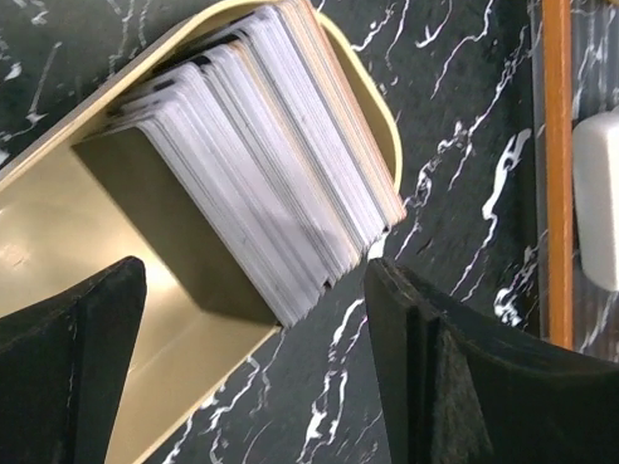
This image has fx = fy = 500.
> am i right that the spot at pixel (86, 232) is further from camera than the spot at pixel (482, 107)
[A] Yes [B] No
B
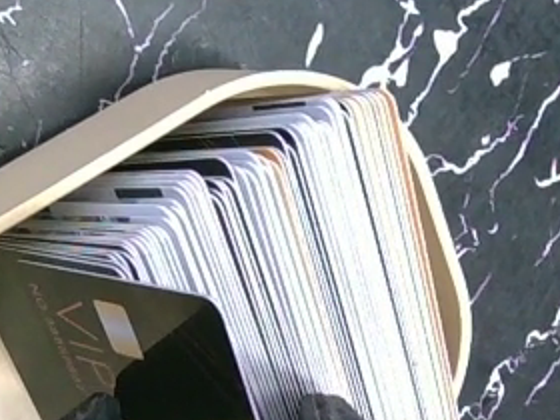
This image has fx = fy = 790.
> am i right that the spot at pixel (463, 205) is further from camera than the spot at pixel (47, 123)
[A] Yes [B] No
A
